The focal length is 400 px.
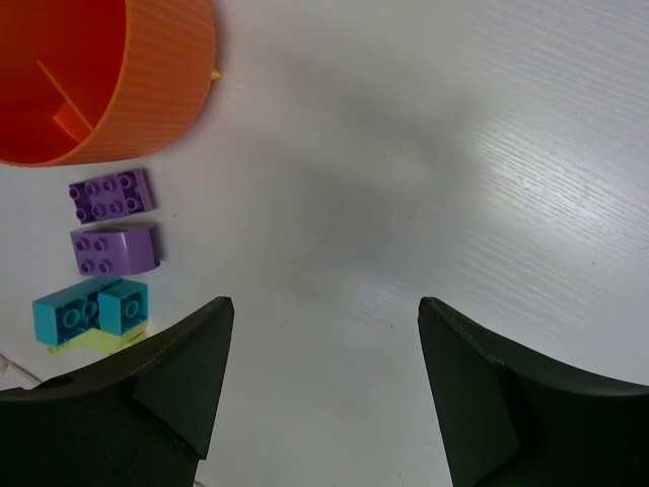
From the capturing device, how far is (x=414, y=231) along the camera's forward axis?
0.253m

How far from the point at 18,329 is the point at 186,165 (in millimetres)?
255

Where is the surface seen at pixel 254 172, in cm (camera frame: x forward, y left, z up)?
(27.2, 5.3, 5.1)

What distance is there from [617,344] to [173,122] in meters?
0.295

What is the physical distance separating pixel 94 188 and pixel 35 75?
0.251ft

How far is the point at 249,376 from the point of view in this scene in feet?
1.041

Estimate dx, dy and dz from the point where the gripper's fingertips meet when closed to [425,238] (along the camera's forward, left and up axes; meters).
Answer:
(0.103, -0.062, 0.027)

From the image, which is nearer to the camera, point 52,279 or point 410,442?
point 410,442

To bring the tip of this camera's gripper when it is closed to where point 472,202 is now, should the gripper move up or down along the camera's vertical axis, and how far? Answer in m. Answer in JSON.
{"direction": "up", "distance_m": 0.049}

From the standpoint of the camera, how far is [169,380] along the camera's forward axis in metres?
0.090

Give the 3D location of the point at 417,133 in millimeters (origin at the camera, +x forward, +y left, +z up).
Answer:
(237, -51, 68)

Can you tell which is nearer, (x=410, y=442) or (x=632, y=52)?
(x=632, y=52)

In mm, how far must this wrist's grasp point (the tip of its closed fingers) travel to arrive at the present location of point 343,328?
140

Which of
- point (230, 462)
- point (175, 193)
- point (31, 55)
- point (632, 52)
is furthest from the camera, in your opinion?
point (230, 462)

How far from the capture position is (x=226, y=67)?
258 millimetres

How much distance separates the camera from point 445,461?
28.9 centimetres

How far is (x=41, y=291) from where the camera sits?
1.168 ft

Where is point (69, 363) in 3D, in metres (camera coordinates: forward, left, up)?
(0.370, 0.246, -0.108)

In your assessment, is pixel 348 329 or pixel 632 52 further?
pixel 348 329

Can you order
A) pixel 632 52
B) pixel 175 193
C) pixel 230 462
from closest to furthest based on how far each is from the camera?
pixel 632 52 < pixel 175 193 < pixel 230 462

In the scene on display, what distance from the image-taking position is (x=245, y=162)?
27.1 centimetres

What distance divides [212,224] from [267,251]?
46 millimetres

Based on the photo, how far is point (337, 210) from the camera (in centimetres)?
26.3

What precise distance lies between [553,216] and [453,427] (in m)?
0.166

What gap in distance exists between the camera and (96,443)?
2.46 inches

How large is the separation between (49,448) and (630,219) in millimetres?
266

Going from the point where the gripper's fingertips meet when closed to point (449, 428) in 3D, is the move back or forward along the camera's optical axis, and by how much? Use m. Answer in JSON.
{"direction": "back", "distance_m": 0.035}
